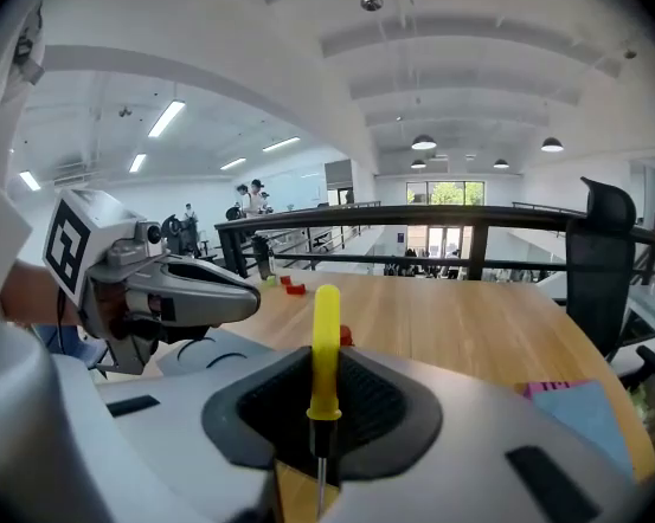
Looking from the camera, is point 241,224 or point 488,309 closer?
point 488,309

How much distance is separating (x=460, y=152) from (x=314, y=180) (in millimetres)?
4808

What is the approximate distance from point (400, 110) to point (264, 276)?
531.3 cm

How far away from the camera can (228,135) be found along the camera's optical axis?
13.404ft

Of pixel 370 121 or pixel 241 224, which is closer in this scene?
pixel 241 224

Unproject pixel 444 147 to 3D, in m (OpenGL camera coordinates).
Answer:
(3.737, 3.631, -4.481)

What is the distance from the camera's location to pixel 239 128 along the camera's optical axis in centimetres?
391.1

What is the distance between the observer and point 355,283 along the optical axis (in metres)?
0.65

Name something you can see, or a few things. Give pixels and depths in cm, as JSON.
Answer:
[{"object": "yellow handle", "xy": [326, 346], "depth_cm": 10.9}, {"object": "black railing", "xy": [415, 218], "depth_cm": 66.7}]

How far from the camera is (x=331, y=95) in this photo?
248.8 centimetres

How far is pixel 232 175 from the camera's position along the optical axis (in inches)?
239.21

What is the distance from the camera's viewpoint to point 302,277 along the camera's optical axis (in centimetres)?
76.2

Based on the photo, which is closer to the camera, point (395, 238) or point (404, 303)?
point (404, 303)

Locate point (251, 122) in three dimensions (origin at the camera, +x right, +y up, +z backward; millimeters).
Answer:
(-1983, 3653, -3744)

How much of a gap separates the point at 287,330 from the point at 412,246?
6.94 m

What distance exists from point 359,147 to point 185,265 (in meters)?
5.12

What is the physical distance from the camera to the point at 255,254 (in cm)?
73.6

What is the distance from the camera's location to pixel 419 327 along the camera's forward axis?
1.270 ft
